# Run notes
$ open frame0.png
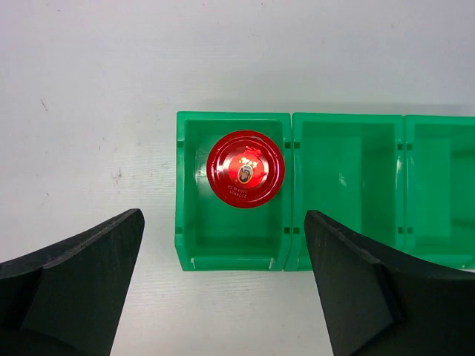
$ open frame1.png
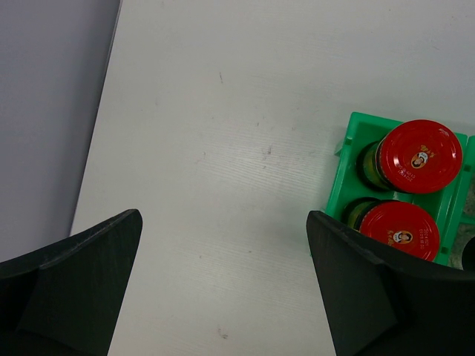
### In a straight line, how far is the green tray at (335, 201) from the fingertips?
The separation between the fingertips and the green tray at (335, 201) measures 20.9 centimeters.

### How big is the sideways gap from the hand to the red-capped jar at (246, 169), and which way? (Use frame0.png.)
Lining my fingers up with the red-capped jar at (246, 169) takes a sideways move of 1.4 centimeters right.

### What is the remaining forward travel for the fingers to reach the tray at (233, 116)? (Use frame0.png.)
Moving straight along its axis, the tool tip reaches the level of the tray at (233, 116) after 16.0 centimeters.

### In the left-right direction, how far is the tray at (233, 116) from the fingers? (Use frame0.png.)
The horizontal offset in the image from the tool tip to the tray at (233, 116) is 0.3 centimeters right.

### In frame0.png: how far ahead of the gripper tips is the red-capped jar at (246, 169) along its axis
In the gripper's forward direction, the gap from the tips to the red-capped jar at (246, 169) measures 7.9 centimeters.

